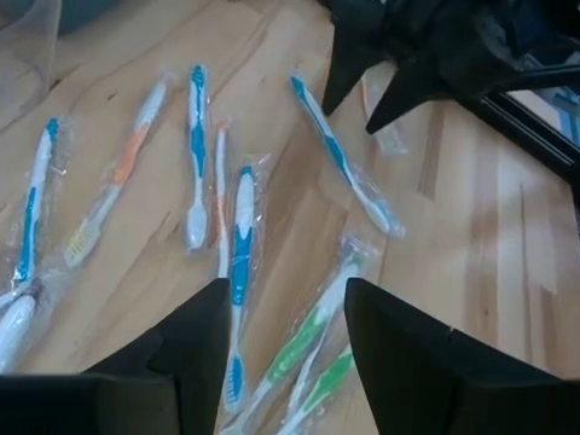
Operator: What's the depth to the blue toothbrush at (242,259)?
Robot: 27.9 cm
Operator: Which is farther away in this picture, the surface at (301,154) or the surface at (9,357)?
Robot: the surface at (301,154)
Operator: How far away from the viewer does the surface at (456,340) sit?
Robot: 7.2 cm
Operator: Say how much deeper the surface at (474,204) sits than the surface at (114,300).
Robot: 23.3 cm
